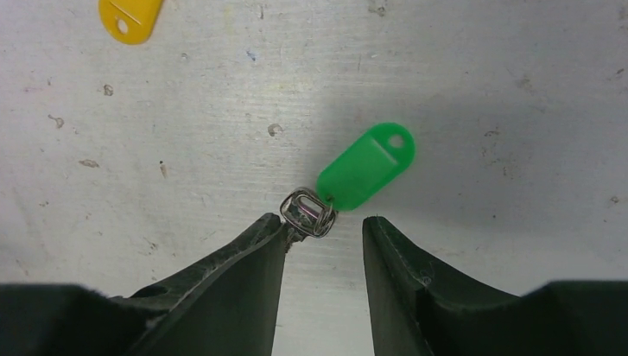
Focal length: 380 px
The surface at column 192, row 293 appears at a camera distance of 71 mm.
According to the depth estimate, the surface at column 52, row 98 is 178 mm from the camera.
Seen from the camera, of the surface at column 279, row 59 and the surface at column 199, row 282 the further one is the surface at column 279, row 59.
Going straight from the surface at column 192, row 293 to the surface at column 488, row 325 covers 51 mm.
